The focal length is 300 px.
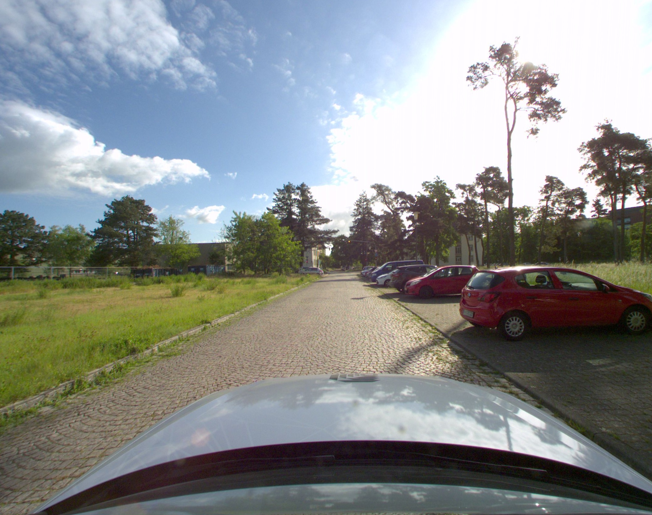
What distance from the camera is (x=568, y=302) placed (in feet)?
18.4

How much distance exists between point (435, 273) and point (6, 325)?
48.3 ft

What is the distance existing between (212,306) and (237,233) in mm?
37197

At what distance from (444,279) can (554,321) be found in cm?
760

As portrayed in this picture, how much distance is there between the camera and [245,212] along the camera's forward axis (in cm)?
4815

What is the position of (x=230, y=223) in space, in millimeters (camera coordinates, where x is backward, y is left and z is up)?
(-45608, 14043, 4936)

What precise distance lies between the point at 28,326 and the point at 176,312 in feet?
11.2

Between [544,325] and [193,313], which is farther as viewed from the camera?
[193,313]

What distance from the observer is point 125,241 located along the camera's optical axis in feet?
228

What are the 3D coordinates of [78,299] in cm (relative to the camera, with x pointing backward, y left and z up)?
(-1760, 1362, -233)

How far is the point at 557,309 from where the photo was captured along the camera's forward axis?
5616 mm

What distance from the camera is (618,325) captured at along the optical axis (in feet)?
18.4

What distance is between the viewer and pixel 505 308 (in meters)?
5.66

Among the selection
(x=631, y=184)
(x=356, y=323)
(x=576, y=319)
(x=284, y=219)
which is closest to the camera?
(x=576, y=319)

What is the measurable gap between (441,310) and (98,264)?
254 ft

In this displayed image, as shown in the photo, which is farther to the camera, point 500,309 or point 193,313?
point 193,313

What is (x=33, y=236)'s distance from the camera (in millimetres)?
77622

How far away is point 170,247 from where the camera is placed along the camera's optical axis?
231ft

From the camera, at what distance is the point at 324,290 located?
19748mm

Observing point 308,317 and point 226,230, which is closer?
point 308,317

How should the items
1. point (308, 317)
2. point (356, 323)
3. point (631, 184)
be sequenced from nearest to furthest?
point (356, 323) → point (308, 317) → point (631, 184)

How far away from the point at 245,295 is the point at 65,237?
3209 inches

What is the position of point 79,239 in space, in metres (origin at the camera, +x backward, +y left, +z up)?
(-74.88, 57.51, 4.13)
